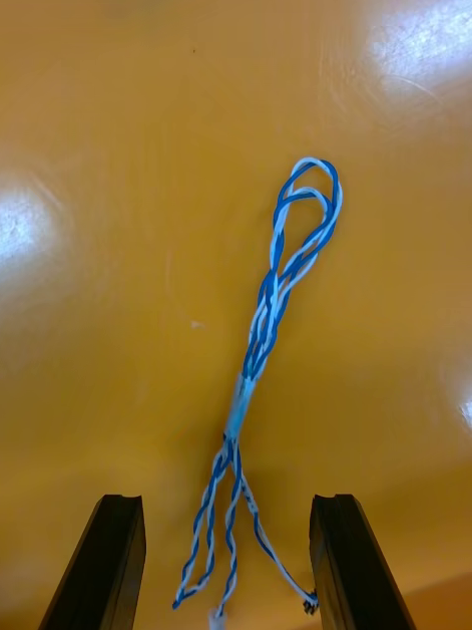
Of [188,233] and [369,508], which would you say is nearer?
[188,233]

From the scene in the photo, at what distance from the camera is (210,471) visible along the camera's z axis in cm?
12.5

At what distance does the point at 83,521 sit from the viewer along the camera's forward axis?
0.130 meters

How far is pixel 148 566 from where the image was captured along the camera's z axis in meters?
0.136

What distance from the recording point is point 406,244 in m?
0.108

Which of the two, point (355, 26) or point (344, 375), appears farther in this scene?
point (344, 375)

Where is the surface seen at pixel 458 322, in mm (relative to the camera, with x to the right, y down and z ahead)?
(64, 2, 115)

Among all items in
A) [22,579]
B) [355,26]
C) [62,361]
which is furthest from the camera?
[22,579]

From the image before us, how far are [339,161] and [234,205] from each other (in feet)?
0.095

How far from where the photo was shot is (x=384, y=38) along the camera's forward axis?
95mm

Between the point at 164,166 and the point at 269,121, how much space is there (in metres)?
0.028

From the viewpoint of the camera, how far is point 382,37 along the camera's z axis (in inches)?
3.72

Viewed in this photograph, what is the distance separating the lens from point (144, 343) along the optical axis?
113 mm

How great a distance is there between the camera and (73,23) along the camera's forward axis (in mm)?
91

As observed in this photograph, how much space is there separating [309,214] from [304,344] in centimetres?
3.7

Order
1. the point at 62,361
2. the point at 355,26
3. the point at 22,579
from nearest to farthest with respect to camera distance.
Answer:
1. the point at 355,26
2. the point at 62,361
3. the point at 22,579

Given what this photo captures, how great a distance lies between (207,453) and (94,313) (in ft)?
0.182

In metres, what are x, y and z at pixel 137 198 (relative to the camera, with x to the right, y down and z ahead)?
(-0.026, -0.030, 0.102)

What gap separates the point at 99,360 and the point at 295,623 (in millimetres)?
122

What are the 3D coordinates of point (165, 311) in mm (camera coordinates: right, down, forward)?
(-20, -1, 111)

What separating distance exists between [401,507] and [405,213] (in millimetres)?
96

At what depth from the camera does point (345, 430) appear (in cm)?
12.3
